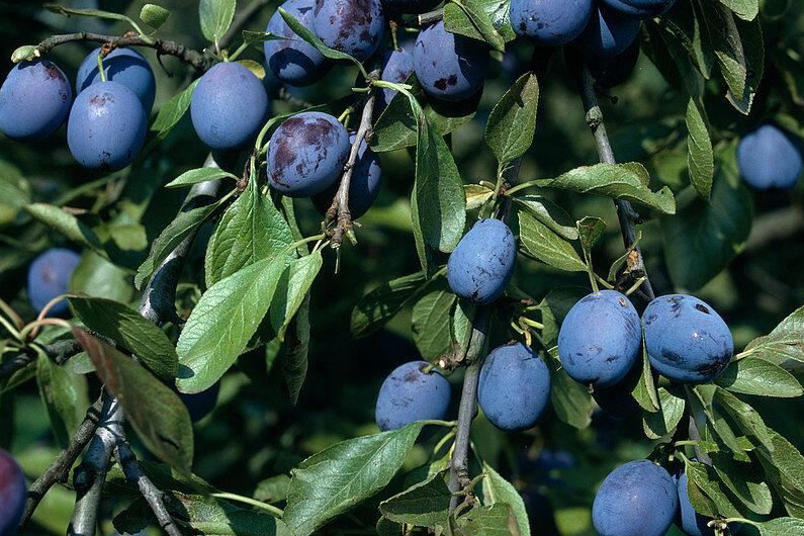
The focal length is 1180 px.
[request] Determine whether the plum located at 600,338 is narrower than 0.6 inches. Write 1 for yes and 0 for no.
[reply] 0
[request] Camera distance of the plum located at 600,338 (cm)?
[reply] Looks like 44.8 centimetres.
